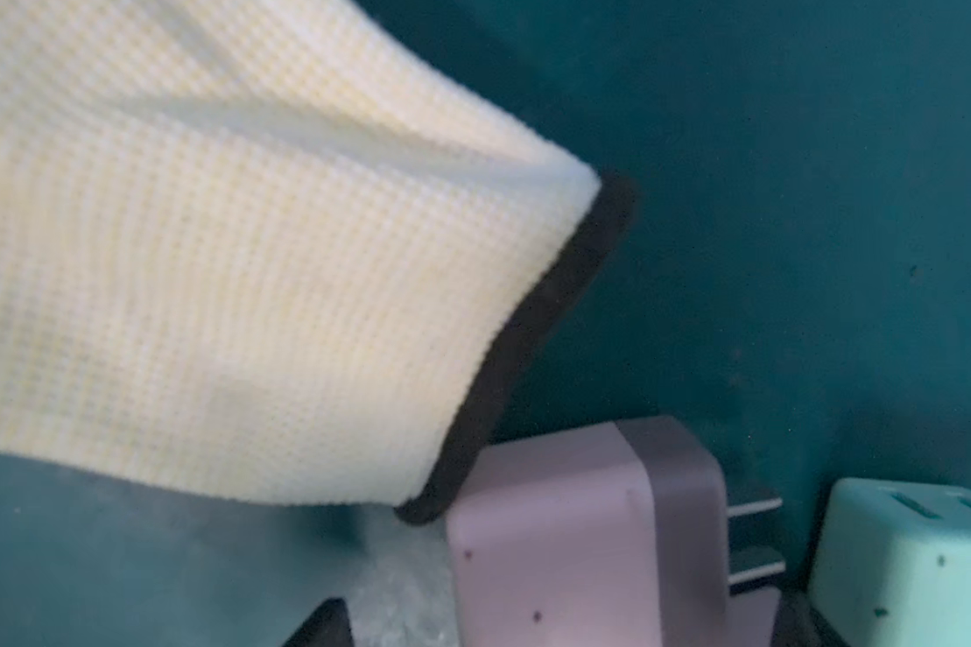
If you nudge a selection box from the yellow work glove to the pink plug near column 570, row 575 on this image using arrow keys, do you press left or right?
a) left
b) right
b)
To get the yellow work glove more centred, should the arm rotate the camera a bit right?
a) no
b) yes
a)
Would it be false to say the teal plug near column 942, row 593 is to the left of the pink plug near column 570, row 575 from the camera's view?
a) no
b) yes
b)
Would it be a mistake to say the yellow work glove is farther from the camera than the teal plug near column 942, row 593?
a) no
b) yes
b)
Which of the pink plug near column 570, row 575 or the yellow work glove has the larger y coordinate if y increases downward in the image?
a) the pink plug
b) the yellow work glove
a)
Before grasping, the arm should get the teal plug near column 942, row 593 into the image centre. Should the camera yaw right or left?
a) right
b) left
a)
